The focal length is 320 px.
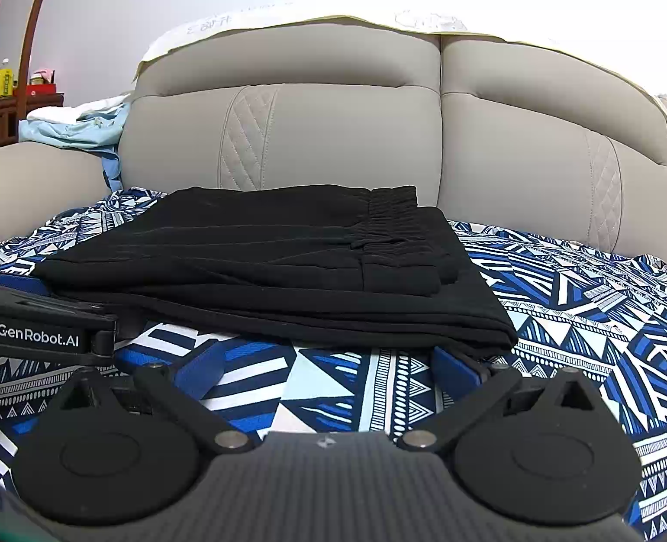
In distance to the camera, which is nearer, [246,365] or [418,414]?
[418,414]

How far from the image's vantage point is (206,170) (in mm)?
529

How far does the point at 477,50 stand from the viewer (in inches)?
18.38

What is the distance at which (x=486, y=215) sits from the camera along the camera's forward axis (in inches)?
19.15

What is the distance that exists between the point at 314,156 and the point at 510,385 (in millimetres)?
484

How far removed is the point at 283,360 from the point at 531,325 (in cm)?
15.4

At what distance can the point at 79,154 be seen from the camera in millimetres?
497

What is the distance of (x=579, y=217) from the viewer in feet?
1.45

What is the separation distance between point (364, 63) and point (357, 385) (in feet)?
1.84

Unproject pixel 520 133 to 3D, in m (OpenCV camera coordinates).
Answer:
(0.326, -0.238, 0.459)

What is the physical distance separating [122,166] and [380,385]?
2.325 feet

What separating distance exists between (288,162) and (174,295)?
1.283 ft

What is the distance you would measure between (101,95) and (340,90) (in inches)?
42.19

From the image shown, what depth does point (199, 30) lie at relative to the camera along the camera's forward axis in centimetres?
52.5

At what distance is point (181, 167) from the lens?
0.54m

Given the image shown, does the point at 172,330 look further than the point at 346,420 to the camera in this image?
Yes

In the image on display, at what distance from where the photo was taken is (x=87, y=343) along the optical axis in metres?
0.10

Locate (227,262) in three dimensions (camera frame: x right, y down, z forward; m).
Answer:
(-0.059, -0.005, 0.173)

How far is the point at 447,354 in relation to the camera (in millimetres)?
126

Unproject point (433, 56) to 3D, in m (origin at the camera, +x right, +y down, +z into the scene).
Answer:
(0.192, -0.410, 0.500)

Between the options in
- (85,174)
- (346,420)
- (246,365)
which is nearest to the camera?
(346,420)

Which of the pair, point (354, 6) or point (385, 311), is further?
point (354, 6)

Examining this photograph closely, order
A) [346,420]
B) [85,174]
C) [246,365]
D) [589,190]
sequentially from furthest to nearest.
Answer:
1. [85,174]
2. [589,190]
3. [246,365]
4. [346,420]
